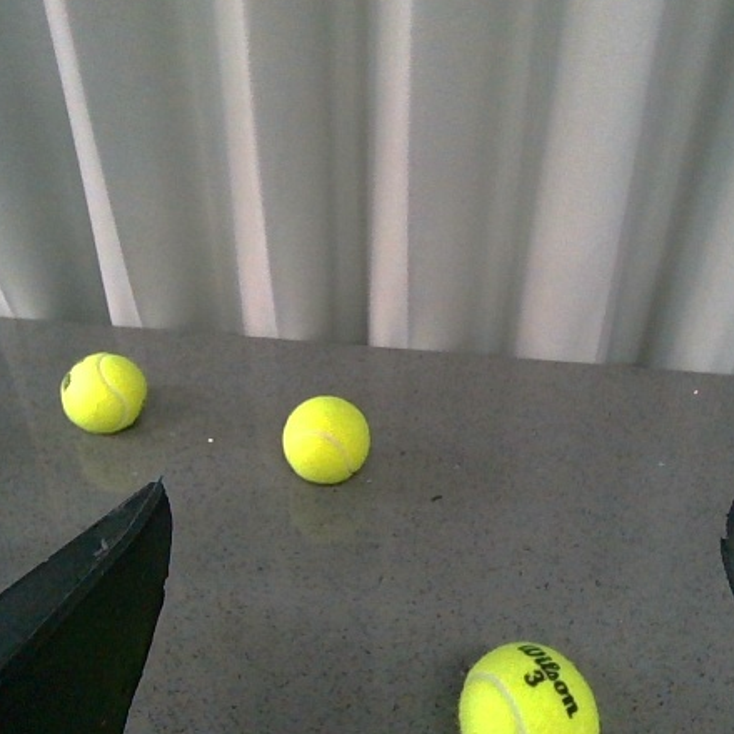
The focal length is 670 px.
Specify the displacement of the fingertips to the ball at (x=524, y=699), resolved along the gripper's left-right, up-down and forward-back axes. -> About 0.057 metres to the right, 0.221 metres down and 0.109 metres forward.
